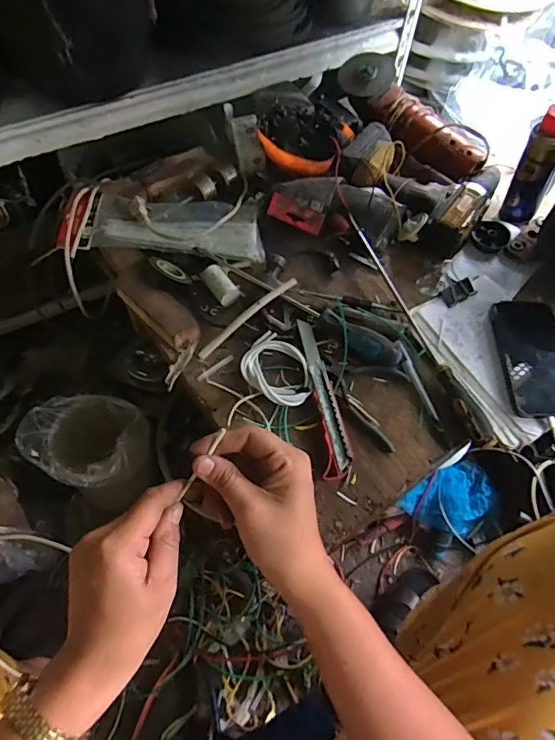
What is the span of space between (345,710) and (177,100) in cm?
81.7

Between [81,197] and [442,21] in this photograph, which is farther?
[442,21]

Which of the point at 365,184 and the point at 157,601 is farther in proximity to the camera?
the point at 365,184

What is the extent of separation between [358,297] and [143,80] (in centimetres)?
45.4

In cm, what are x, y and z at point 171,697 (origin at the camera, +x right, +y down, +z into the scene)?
(-15.3, 47.2, 69.7)

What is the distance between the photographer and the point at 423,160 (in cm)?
78.2

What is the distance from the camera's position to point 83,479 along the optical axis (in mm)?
675

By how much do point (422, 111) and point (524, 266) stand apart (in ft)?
0.971

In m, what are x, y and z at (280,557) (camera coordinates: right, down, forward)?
(0.002, 0.125, 0.322)

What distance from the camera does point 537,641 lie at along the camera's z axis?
0.389 m

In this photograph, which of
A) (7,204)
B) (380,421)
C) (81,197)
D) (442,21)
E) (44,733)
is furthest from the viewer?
(442,21)

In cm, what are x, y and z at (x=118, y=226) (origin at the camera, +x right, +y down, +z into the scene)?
(-21.6, -19.5, 65.5)

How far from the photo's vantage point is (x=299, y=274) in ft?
2.223

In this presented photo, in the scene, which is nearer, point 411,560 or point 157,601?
point 157,601

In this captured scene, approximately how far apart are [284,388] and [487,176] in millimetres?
467

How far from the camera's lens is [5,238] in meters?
0.820

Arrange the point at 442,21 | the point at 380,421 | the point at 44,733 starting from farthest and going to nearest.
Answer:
1. the point at 442,21
2. the point at 380,421
3. the point at 44,733

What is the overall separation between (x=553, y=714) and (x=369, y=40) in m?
0.971

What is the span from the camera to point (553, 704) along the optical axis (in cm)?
37.2

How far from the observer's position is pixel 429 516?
0.816m

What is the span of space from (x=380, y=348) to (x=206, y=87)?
20.49 inches

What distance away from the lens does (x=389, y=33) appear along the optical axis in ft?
2.807

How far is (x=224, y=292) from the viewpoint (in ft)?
2.081
